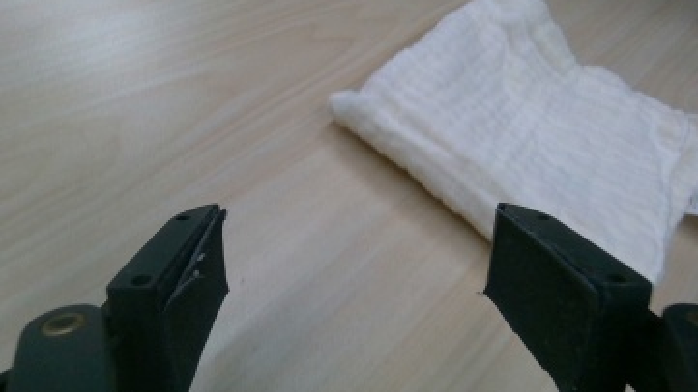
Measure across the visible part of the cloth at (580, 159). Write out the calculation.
Real size ≈ 14.4 cm
Edges: (406, 50), (677, 221)
Apparent size = sqrt((677 - 406)^2 + (221 - 50)^2) = 320 px
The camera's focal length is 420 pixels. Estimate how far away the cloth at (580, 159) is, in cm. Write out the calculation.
Depth = focal length * real size / apparent size = 420 * 14.4 / 320 = 18.9 cm
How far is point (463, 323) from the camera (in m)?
0.153
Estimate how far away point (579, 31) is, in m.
0.283
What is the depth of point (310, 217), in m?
0.168
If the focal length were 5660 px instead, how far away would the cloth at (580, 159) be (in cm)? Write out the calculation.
Depth = focal length * real size / apparent size = 5660 * 14.4 / 320 = 254.7 cm
